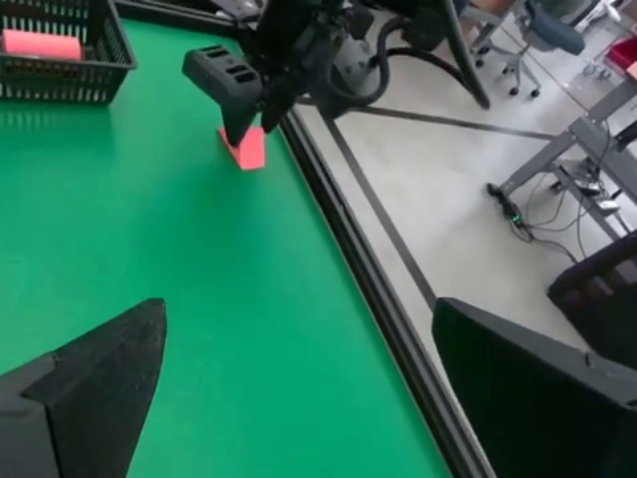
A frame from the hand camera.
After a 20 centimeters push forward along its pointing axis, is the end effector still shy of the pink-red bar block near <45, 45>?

Yep

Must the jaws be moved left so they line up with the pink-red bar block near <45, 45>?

Yep

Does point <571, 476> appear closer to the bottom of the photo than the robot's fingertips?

Yep

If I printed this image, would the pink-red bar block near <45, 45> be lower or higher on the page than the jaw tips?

Higher

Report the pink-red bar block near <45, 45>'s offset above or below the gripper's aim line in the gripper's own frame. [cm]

up 8.3

